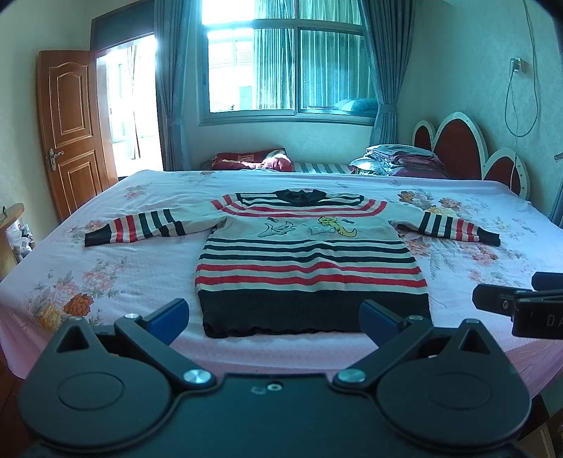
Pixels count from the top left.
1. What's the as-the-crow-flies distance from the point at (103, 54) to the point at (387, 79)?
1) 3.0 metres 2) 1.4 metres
1
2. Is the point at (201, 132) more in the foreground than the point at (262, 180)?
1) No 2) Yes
1
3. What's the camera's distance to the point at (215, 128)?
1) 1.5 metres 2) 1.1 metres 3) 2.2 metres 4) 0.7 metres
3
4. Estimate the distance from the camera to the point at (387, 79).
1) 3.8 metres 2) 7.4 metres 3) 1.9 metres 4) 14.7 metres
3
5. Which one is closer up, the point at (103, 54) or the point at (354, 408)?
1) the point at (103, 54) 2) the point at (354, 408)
2
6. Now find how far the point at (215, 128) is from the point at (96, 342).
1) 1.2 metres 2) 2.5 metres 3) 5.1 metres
2
